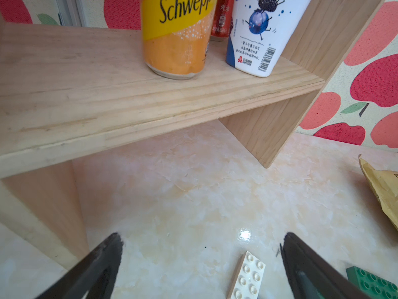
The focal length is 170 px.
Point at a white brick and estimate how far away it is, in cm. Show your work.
Location: (248, 276)
Edge pixels: (235, 274), (261, 282)
Apparent size = √((261 − 235)² + (282 − 274)²) = 27 px
Actual size ≈ 3.7 cm
Distance from the camera = focal length × actual size / apparent size = 170 × 3.7 / 27 = 23.3 cm
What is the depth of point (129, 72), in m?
0.17
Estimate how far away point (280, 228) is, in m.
0.32
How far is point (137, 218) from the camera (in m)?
0.28
